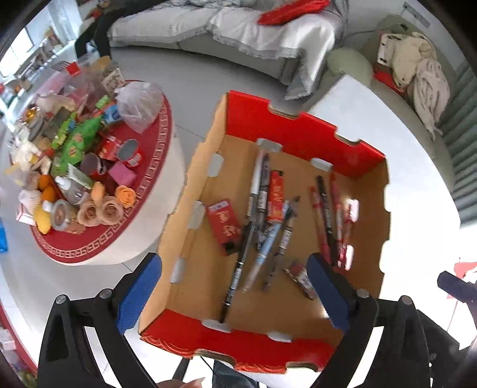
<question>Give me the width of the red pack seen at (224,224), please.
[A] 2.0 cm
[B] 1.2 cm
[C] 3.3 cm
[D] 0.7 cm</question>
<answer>[C] 3.3 cm</answer>
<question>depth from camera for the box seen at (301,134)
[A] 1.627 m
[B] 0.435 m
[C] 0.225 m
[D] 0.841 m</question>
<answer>[C] 0.225 m</answer>
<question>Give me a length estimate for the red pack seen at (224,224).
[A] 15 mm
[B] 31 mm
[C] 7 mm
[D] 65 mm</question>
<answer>[D] 65 mm</answer>
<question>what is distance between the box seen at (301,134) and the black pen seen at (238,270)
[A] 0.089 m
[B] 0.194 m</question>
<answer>[B] 0.194 m</answer>
